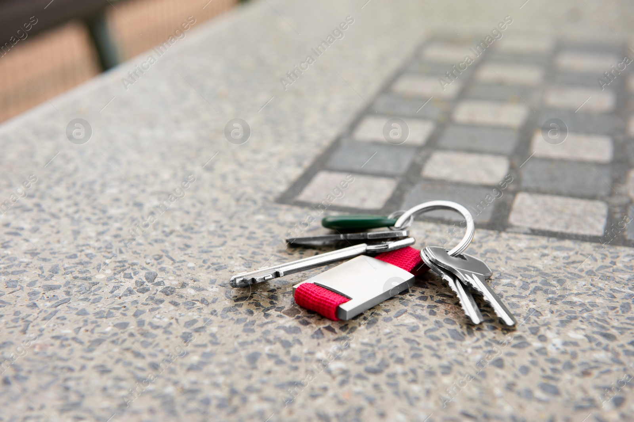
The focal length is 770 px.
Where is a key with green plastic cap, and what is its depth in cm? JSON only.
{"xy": [362, 222], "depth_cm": 31.6}
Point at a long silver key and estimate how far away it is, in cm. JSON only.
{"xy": [315, 262], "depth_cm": 29.8}
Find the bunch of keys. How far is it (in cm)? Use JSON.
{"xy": [386, 274], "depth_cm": 29.5}
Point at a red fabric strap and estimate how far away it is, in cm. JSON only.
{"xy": [334, 300], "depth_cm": 27.9}
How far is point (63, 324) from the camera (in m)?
0.29
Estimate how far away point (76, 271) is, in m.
0.32
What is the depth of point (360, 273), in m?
0.29
